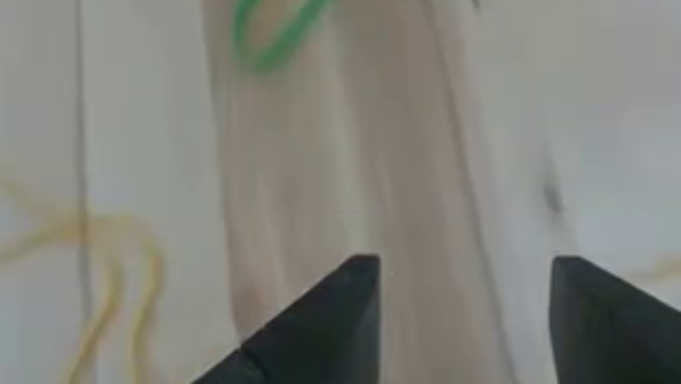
Input: Distance of the point at x=38, y=207 from the lens?
1. 144 millimeters 2. 256 millimeters
Output: 2.
Input: hey which is further back, the point at x=356, y=319 or the point at x=373, y=186
1. the point at x=356, y=319 2. the point at x=373, y=186
Output: 2.
Input: camera to the point at x=441, y=347 distance pls
1. 108 millimeters 2. 224 millimeters
Output: 2.
Input: Estimate the real-world distance between the point at x=356, y=319 and the point at x=214, y=5.
1. 98 millimeters 2. 207 millimeters 3. 142 millimeters 4. 68 millimeters
Output: 2.
Input: The point at x=129, y=291 and the point at x=511, y=3: distance?
1. 156 millimeters 2. 90 millimeters
Output: 1.
Input: How far do you reckon the point at x=441, y=347 is from the point at x=38, y=207?
1. 584 millimeters 2. 361 millimeters 3. 223 millimeters 4. 138 millimeters
Output: 4.
Input: In this picture, how far from the camera is the point at x=511, y=3?
1. 532 millimeters 2. 253 millimeters
Output: 2.
Input: If I'm looking through this camera, how far away is the point at x=214, y=5?
1. 481 millimeters 2. 269 millimeters
Output: 2.
